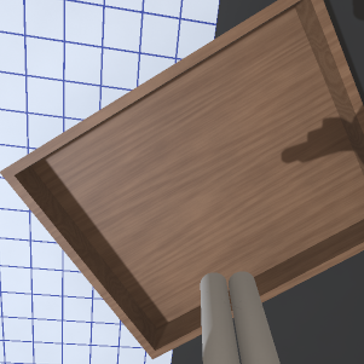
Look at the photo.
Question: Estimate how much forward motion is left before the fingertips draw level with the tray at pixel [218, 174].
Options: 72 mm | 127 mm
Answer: 127 mm

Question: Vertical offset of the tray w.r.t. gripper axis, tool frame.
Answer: up: 6 mm

